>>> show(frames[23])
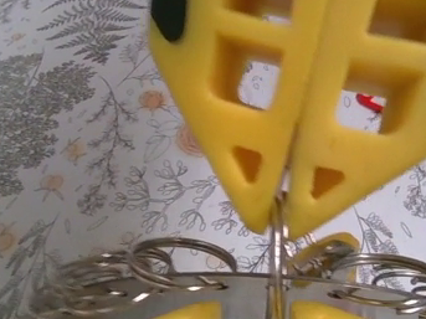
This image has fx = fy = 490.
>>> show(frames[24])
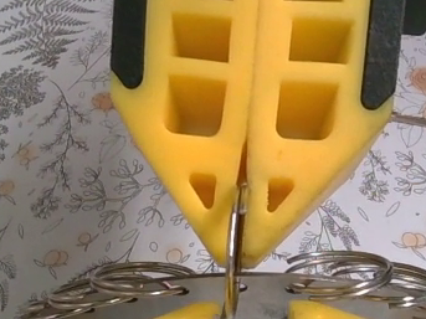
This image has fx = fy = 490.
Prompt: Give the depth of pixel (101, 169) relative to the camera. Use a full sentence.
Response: From the viewpoint of this photo, pixel (101, 169) is 321 millimeters away.

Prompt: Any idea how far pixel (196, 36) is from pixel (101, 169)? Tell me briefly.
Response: The 3D distance between pixel (196, 36) and pixel (101, 169) comes to 244 millimeters.

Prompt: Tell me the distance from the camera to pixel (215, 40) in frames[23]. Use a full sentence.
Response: The estimated depth of pixel (215, 40) in frames[23] from the camera is 71 millimeters.

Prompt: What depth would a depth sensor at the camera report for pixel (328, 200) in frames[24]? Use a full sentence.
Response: Along the camera's viewing axis, pixel (328, 200) in frames[24] is 289 millimeters out.

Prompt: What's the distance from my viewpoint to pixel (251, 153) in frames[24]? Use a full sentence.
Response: Measured from the camera, pixel (251, 153) in frames[24] is 84 millimeters away.

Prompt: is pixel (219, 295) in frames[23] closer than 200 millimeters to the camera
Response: Yes.

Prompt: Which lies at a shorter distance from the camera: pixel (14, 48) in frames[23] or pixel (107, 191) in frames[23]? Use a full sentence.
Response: Pixel (14, 48) in frames[23] and pixel (107, 191) in frames[23] differ in depth, and the closer of them is pixel (107, 191) in frames[23].

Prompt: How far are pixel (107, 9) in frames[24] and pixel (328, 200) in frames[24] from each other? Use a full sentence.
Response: Pixel (107, 9) in frames[24] and pixel (328, 200) in frames[24] sit about 280 millimeters from each other.

